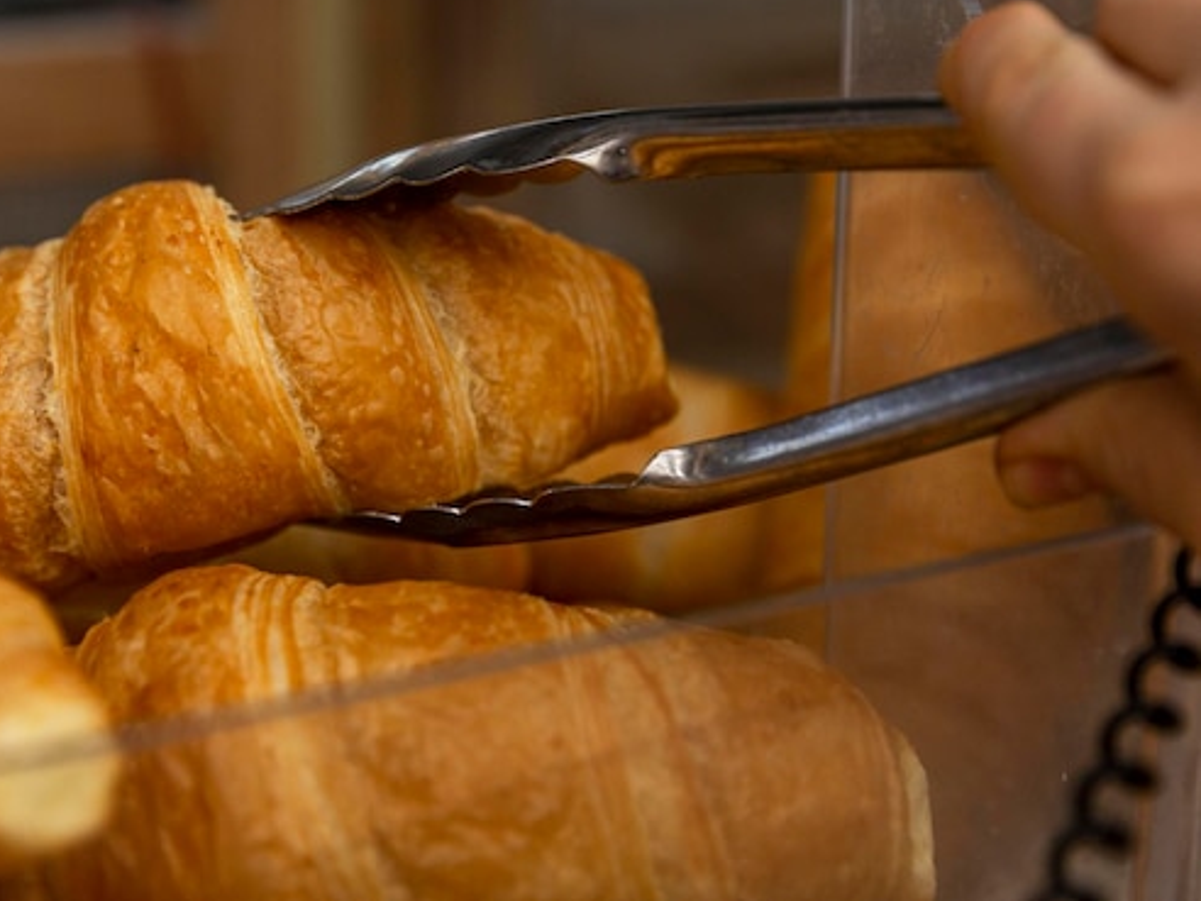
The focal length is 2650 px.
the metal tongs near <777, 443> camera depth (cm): 36
